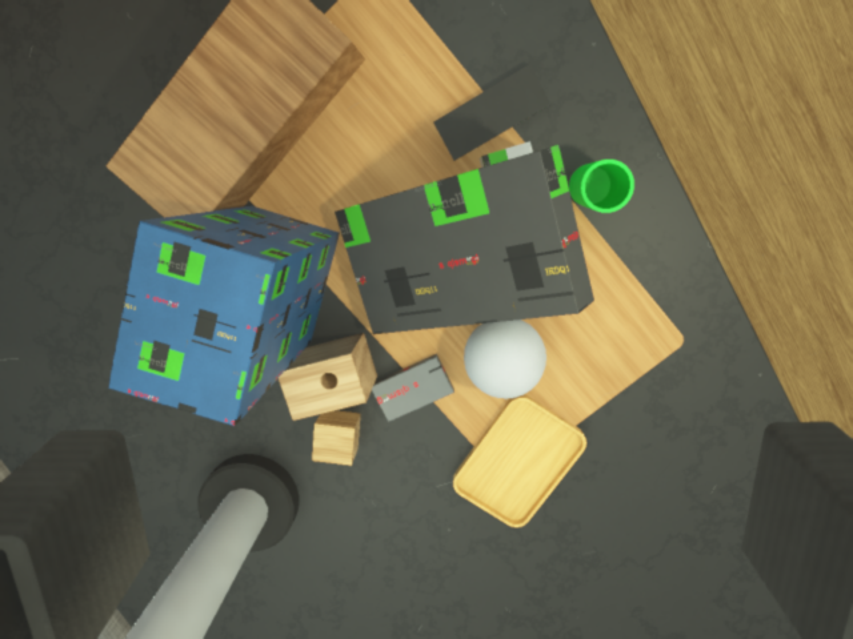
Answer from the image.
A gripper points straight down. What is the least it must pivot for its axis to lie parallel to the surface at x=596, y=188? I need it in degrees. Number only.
90

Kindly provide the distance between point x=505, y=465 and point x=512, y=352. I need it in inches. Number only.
5.5

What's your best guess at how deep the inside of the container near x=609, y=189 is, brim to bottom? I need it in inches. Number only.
2.1

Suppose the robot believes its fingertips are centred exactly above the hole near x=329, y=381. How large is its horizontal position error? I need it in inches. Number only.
5.6

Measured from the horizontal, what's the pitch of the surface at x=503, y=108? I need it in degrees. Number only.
0

